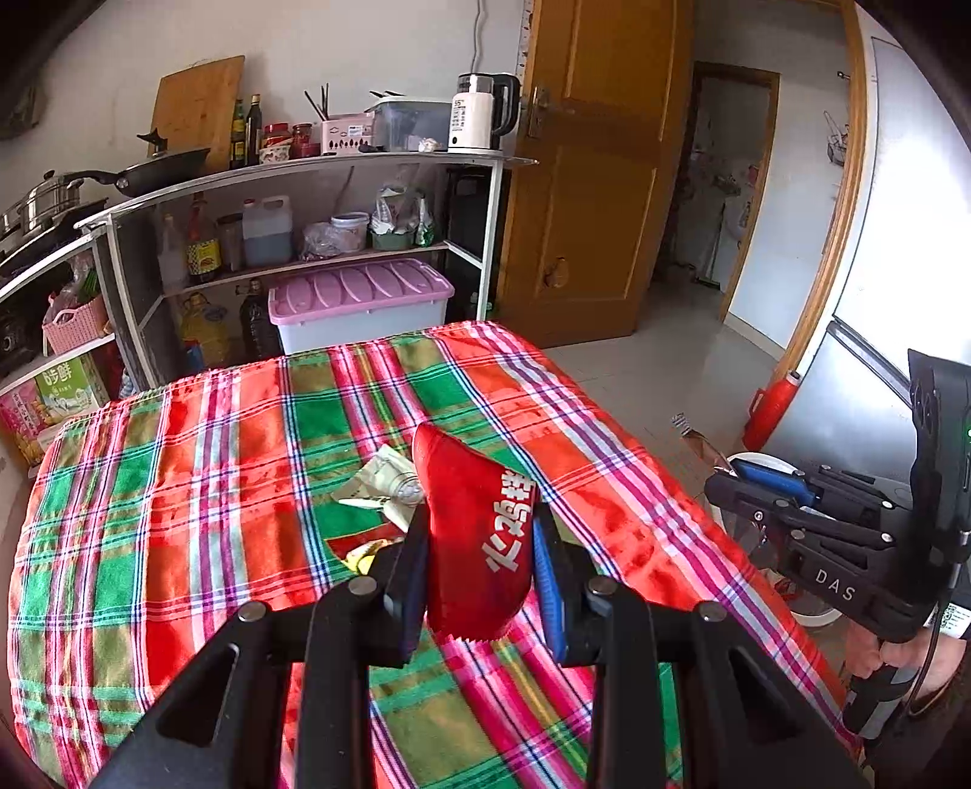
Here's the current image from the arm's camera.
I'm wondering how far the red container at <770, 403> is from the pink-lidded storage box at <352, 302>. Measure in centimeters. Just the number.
133.0
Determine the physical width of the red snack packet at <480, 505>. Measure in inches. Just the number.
1.2
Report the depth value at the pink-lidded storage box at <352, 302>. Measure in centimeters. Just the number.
92.6
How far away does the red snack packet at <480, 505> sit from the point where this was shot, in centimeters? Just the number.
11.4
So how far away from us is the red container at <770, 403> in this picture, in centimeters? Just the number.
96.3
